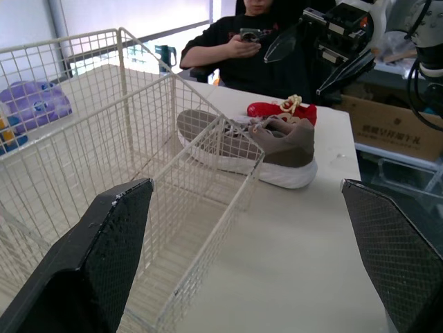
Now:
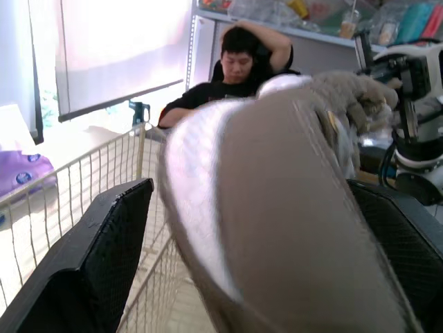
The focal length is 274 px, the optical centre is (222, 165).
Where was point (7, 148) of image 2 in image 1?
[24, 79]
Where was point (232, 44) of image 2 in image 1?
out of view
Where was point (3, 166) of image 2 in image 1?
[20, 95]
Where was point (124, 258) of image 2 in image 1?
on the gripper
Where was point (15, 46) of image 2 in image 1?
out of view
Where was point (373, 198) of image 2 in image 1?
on the gripper
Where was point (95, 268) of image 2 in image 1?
on the gripper
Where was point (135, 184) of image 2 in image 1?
on the gripper
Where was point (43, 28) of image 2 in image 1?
out of view
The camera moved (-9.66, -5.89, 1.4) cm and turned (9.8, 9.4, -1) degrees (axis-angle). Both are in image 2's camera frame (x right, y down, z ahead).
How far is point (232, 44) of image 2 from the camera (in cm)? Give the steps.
Same point in image 1: out of view, so can't triangulate
Estimated depth ≈ 110.5 cm
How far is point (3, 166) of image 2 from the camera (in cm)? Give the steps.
Same point in image 1: (20, 95)
Lens distortion: too large to triangulate
Estimated depth ≈ 43.6 cm
